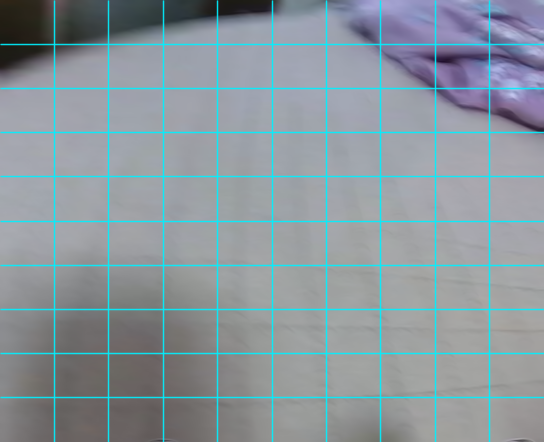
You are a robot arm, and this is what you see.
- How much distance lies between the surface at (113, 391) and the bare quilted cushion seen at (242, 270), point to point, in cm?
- roughly 8.8 cm
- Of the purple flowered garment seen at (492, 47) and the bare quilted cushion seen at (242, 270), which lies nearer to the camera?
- the bare quilted cushion
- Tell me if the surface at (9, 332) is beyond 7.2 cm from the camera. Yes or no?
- yes
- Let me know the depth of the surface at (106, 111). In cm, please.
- roughly 28.6 cm
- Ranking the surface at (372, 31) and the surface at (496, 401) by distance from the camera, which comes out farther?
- the surface at (372, 31)
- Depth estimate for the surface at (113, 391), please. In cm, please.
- roughly 15.1 cm
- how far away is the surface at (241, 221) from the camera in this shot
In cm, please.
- roughly 23.2 cm
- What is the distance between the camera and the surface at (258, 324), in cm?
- roughly 18.7 cm
